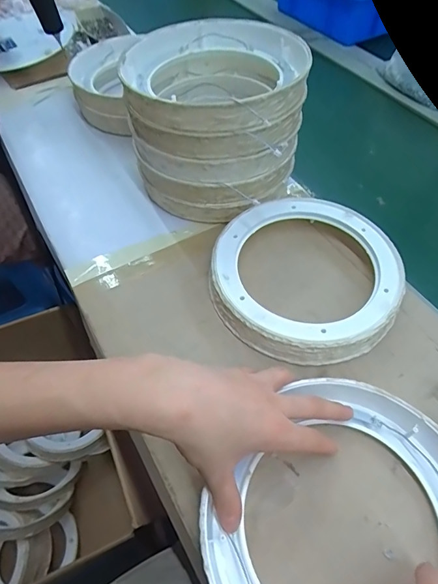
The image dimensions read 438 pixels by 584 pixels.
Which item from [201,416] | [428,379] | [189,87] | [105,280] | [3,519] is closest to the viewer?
[201,416]

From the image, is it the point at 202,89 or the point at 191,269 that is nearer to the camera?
the point at 191,269

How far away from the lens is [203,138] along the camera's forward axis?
401 mm

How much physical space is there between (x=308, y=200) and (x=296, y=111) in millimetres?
106

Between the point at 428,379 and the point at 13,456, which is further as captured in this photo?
the point at 13,456

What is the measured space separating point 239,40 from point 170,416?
0.487 meters

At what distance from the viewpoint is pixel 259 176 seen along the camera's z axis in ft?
1.500

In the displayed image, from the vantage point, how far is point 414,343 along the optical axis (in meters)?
0.403

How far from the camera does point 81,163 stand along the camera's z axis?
23.78 inches

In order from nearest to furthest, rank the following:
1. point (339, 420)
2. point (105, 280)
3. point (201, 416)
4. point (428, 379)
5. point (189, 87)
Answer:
point (201, 416) → point (339, 420) → point (428, 379) → point (105, 280) → point (189, 87)

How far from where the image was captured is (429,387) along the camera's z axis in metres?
0.379

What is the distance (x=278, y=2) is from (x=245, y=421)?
997mm

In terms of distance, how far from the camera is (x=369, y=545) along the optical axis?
11.84 inches

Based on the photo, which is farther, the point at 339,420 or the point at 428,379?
the point at 428,379

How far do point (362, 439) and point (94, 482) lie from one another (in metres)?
0.874

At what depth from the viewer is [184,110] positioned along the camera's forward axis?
1.263 ft

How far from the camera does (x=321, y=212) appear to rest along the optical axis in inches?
18.78

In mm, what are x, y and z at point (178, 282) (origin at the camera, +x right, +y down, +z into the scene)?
(-48, -11, 454)

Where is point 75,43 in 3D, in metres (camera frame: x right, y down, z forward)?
(-0.291, -0.506, 0.784)

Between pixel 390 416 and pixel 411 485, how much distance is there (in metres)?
0.058

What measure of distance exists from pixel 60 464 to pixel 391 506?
882mm

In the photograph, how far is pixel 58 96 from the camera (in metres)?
0.657

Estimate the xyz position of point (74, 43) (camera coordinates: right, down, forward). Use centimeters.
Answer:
(-29.3, -50.3, 78.1)
